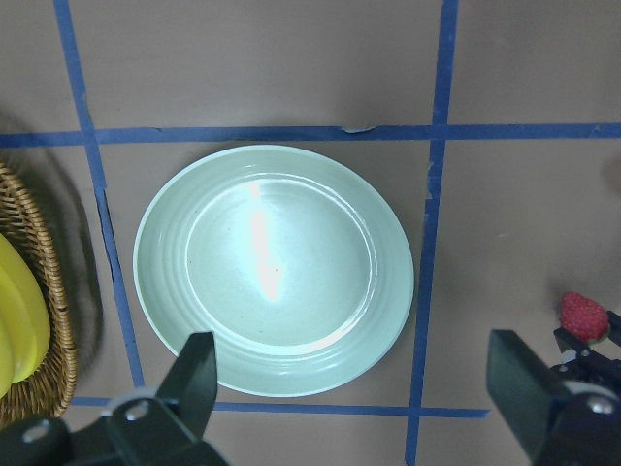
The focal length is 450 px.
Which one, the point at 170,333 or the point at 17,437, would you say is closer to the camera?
the point at 17,437

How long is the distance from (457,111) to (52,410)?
0.381m

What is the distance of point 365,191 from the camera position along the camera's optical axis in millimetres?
292

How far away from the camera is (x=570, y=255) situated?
323 millimetres

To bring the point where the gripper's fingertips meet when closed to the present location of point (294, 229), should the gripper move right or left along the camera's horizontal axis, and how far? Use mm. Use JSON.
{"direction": "left", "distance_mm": 28}

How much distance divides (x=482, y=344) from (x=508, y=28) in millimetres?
227

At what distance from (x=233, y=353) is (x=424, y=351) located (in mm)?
152

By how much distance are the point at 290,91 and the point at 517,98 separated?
0.472 ft

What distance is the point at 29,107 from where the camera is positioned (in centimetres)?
30.6

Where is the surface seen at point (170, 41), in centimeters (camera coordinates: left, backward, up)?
(9.3, -28.5, 12.0)

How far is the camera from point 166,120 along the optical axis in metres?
0.304

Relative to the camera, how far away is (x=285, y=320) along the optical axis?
351 millimetres

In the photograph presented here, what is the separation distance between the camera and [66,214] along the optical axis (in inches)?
13.17

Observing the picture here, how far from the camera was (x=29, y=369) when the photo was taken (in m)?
0.342

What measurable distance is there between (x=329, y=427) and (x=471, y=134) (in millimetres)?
271

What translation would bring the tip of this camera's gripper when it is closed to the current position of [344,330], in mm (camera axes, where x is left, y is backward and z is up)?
(-9, -189, -37)

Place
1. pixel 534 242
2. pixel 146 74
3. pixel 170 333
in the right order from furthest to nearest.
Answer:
1. pixel 170 333
2. pixel 534 242
3. pixel 146 74

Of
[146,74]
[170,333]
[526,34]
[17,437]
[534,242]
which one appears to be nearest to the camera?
[17,437]

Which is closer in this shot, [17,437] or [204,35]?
[17,437]

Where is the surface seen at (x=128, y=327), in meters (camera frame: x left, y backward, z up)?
(0.155, -0.370, -0.078)

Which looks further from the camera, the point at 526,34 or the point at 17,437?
the point at 526,34

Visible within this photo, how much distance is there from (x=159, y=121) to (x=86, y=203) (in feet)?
0.282

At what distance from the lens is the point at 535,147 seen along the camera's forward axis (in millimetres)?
296

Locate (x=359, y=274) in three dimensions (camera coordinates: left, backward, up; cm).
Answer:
(-3.0, -33.2, -3.1)

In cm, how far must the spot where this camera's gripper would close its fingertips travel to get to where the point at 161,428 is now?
8.0

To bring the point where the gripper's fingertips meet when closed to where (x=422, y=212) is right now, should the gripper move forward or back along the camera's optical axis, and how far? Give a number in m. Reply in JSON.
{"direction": "forward", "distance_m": 0.158}

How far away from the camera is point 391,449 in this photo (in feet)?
1.322
